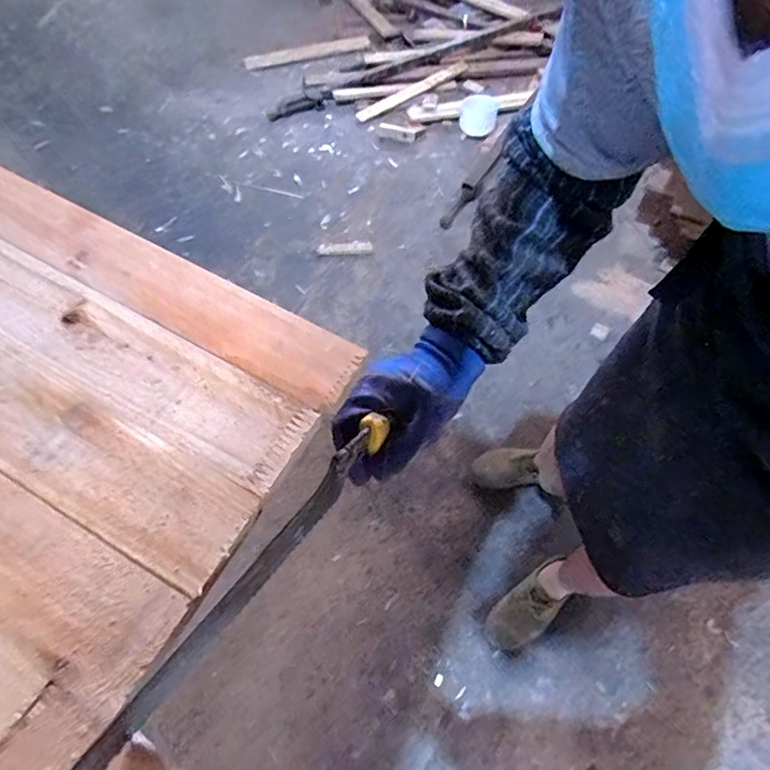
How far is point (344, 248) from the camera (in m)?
1.448
